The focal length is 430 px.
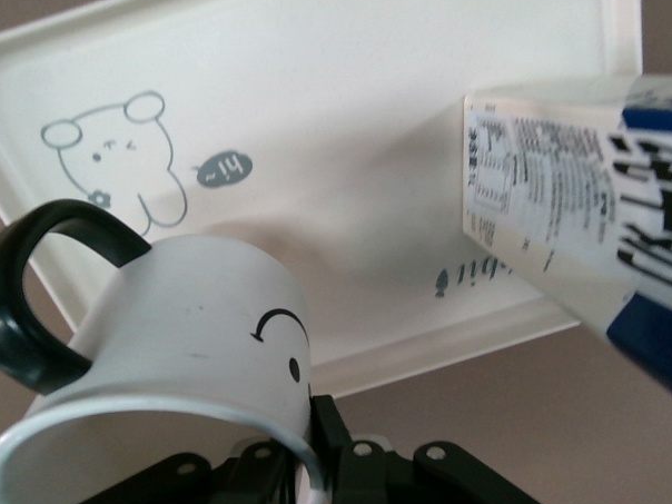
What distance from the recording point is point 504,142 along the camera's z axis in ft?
0.588

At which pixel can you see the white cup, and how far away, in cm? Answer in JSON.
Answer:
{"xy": [181, 317], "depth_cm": 12.7}

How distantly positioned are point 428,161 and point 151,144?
0.445 feet

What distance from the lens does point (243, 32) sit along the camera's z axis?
0.192m

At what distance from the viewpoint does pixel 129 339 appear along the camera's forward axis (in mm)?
119

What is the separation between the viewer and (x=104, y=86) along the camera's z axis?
0.195 m

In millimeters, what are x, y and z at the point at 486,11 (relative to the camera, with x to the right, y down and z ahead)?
(69, -110, 195)

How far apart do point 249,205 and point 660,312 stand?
17.3cm

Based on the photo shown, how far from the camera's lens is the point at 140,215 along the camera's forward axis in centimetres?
21.7

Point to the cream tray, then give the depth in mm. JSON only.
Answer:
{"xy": [348, 150], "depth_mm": 214}

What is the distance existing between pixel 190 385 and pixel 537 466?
11.23 inches

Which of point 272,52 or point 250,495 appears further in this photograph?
point 272,52

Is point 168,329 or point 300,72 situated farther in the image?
point 300,72

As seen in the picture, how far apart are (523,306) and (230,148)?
0.610 ft

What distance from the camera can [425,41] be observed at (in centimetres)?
19.8

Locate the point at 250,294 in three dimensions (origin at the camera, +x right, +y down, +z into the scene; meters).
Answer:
(-0.029, 0.014, 0.146)

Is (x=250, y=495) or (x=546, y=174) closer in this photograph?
(x=250, y=495)

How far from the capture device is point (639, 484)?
1.019ft

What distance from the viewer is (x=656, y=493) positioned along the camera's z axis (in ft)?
1.034
